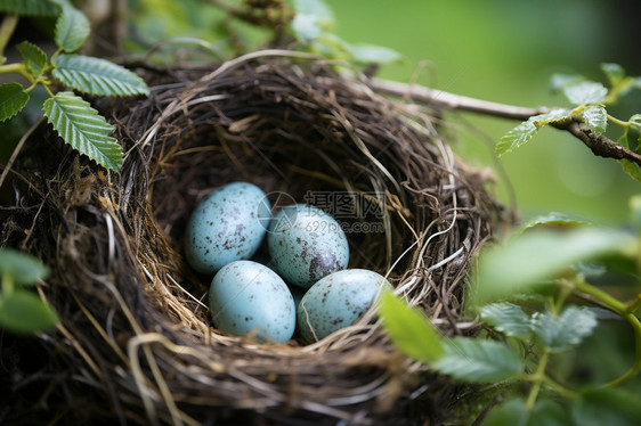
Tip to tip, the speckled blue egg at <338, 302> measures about 29 mm.
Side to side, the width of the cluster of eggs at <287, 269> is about 63 mm.
